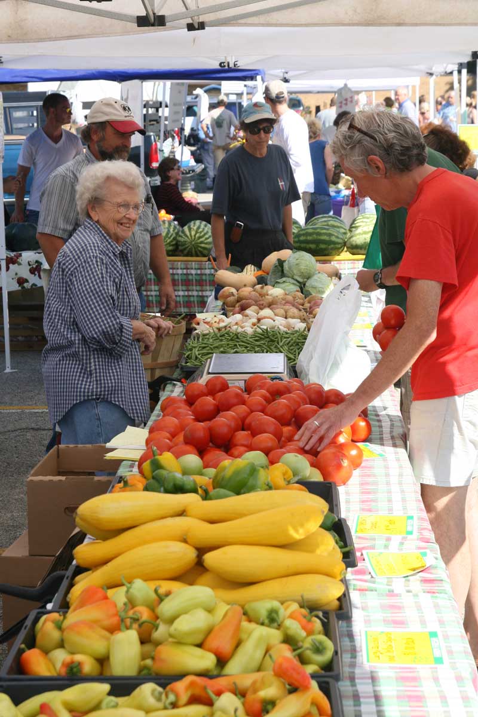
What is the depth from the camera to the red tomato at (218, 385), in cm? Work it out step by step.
Opposite edges: (206, 390), (226, 380)
True size across the view ≈ 8.7 cm
Apparent size = √((226 − 206)² + (390 − 380)²) = 22 px
Focal length ≈ 790 px
Distance = focal length × true size / apparent size = 790 × 8.7 / 22 = 312.4 cm
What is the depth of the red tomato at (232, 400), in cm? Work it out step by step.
Opposite edges: (217, 404), (243, 393)
True size across the view ≈ 10.1 cm
Apparent size = √((243 − 217)² + (404 − 393)²) = 28 px
Distance = focal length × true size / apparent size = 790 × 10.1 / 28 = 285.0 cm
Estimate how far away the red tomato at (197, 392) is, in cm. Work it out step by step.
Opposite edges: (185, 399), (205, 385)
True size across the view ≈ 9.5 cm
Apparent size = √((205 − 185)² + (399 − 385)²) = 24 px
Distance = focal length × true size / apparent size = 790 × 9.5 / 24 = 312.7 cm
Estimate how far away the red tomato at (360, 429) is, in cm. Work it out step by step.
Opposite edges: (360, 415), (360, 442)
True size across the view ≈ 9.8 cm
Apparent size = 442 − 415 = 27 px
Distance = focal length × true size / apparent size = 790 × 9.8 / 27 = 286.7 cm
